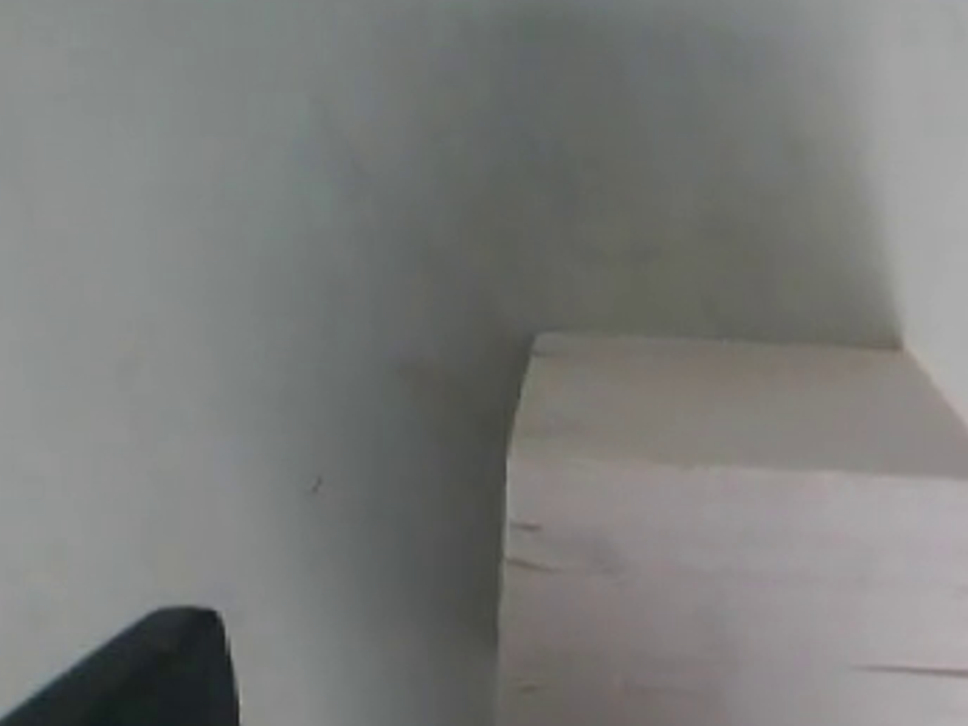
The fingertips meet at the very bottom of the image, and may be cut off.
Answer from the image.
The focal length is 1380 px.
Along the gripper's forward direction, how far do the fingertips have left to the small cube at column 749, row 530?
Looks like 1.9 cm.
